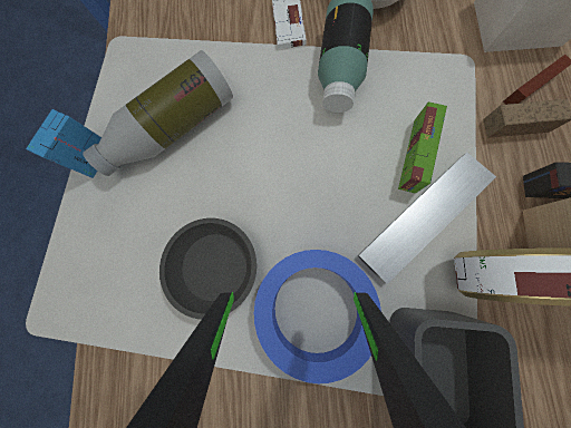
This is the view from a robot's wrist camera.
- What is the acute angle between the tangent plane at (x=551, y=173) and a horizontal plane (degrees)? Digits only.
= 89
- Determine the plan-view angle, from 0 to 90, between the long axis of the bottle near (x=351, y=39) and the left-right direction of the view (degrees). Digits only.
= 81
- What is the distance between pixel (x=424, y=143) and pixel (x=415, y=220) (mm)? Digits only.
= 70
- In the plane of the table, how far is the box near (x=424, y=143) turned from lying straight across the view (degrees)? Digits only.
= 73
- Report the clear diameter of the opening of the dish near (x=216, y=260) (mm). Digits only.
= 80
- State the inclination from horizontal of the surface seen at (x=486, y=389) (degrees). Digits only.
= 90
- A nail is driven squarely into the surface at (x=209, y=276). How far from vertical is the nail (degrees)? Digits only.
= 0
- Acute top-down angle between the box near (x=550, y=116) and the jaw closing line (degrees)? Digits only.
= 4
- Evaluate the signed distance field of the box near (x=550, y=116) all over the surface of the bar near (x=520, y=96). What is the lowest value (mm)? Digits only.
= 9
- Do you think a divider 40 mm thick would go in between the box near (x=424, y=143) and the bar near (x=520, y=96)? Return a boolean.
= true
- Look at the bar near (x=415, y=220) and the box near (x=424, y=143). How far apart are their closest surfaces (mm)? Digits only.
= 4
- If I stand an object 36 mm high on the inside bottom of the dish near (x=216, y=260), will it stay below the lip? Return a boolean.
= false
